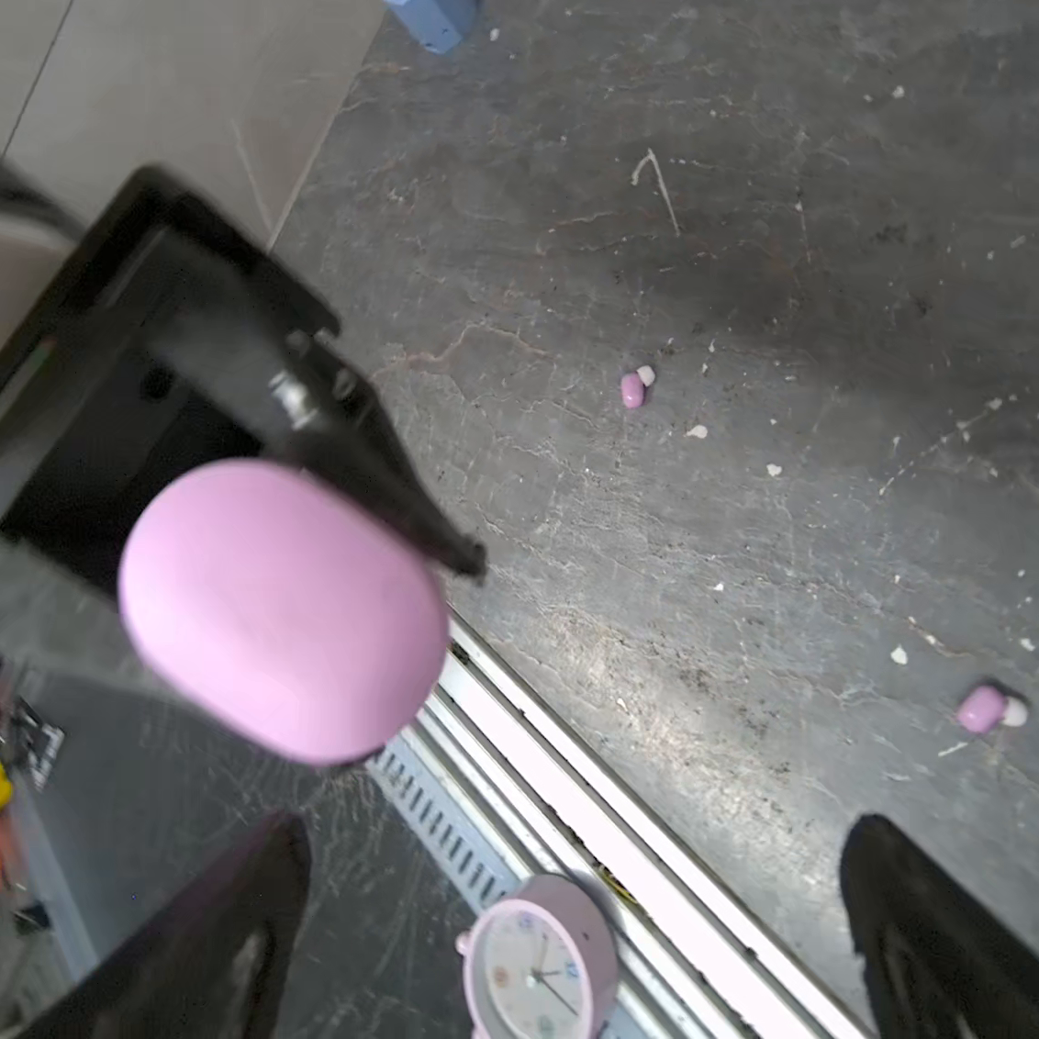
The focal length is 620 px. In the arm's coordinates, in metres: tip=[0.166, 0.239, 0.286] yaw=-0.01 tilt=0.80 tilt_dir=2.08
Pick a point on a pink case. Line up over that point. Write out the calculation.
Pink case: pixel (281, 608)
Going straight down, the gripper lands at: (801, 686)
Offset right in the picture ≈ -0.048 m
Offset up in the picture ≈ 0.033 m
Picture right, in the arm's axes = (cos(yaw), sin(yaw)) = (cos(-0.01), sin(-0.01)) = (1.000, -0.010)
Picture up, in the arm's axes = (-sin(yaw), cos(yaw)) = (0.010, 1.000)
Move = offset right * picture right + offset up * picture up = -0.048 * (1.000, -0.010) + 0.033 * (0.010, 1.000) = (-0.048, 0.033) m
New position = tip + move = (0.166, 0.239) + (-0.048, 0.033) = (0.118, 0.272) m
Distance to move = sqrt((-0.048)^2 + 0.033^2) = 0.058 m
Lined up already (within 0.02 m)? 0.058 >= 0.02, so no
